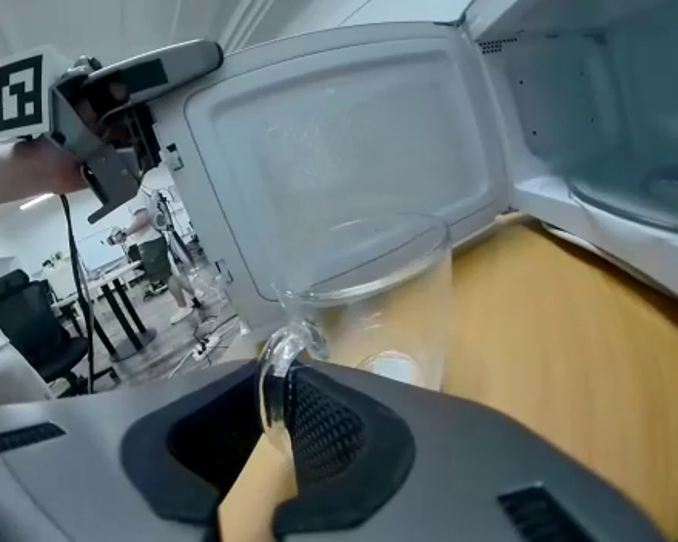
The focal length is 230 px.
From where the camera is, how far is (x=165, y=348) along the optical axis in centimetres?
194.7

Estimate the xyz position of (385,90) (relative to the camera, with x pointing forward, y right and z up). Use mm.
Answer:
(185, 53, 164)

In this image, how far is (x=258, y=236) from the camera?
184mm

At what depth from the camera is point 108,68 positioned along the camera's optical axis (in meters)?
0.070

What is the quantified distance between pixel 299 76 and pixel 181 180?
13.3 cm

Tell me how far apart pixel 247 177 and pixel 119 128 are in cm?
12.3

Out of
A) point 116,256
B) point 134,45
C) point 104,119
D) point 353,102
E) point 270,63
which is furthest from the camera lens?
point 116,256

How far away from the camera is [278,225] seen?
188 mm

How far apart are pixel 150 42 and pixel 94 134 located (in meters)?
3.510

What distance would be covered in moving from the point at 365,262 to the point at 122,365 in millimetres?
2877

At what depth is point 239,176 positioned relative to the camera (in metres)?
0.164

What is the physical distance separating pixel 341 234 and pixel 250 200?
85mm

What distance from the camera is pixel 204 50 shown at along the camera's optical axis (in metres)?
0.104

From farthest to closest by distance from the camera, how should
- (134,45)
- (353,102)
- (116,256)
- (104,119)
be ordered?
(116,256), (134,45), (353,102), (104,119)

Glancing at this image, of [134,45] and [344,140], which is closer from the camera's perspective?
[344,140]

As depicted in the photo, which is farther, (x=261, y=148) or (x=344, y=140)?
(x=344, y=140)

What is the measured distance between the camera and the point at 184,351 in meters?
1.891

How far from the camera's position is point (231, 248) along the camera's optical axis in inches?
6.98

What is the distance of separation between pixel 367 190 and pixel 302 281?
101mm

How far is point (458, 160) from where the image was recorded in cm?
23.5

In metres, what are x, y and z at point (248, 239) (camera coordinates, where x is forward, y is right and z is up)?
(0.181, -0.074, 0.026)

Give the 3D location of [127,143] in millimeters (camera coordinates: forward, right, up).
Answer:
(125, -173, 106)
